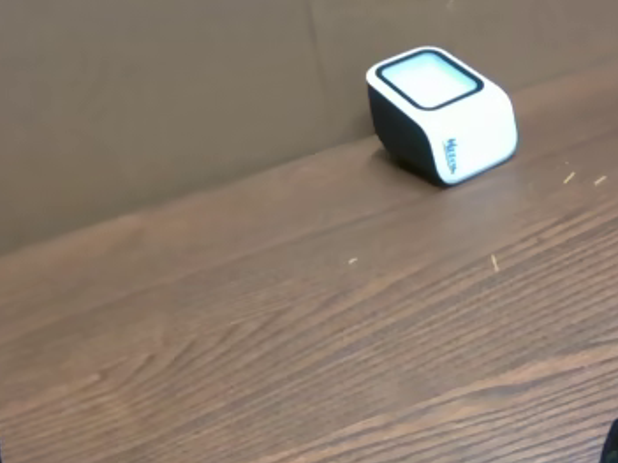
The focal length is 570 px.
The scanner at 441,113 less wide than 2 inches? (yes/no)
No

